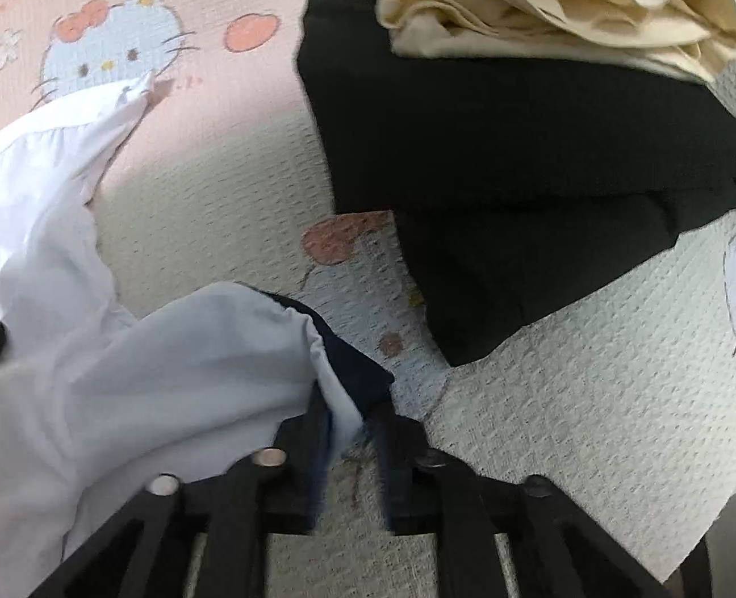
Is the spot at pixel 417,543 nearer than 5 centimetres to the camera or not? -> no
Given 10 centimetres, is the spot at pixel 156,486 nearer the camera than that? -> yes
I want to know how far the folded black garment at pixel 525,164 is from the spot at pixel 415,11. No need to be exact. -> About 6 centimetres.
